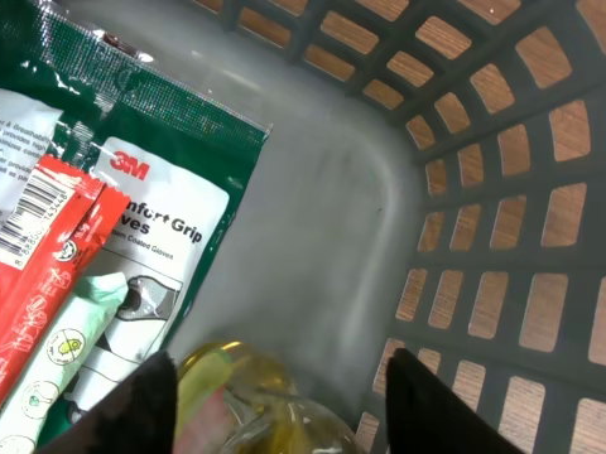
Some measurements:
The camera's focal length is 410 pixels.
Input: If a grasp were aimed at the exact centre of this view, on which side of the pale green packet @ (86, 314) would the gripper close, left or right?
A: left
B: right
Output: B
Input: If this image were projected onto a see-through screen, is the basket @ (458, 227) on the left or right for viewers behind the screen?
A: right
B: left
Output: B
